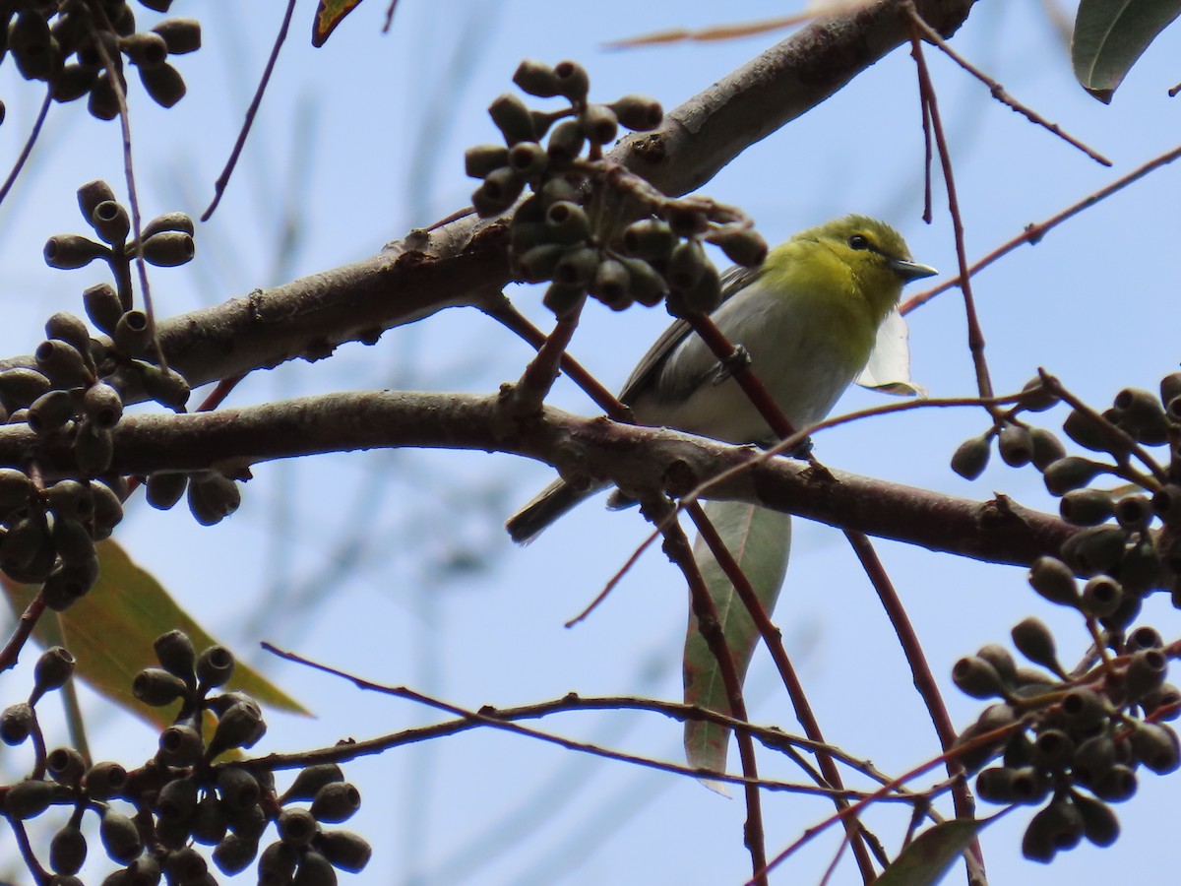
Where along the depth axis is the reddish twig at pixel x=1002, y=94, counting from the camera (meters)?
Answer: It's roughly 0.425 meters from the lens.
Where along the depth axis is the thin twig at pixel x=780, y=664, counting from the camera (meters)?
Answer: It's roughly 0.426 meters from the lens.
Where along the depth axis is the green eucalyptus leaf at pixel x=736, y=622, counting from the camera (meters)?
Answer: It's roughly 0.555 meters from the lens.
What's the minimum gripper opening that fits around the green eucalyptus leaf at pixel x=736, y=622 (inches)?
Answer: Around 0.9 inches across.
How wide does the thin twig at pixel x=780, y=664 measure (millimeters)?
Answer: Close to 3 millimeters.
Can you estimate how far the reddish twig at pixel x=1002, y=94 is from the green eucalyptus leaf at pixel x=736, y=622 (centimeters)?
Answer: approx 18.5 centimeters
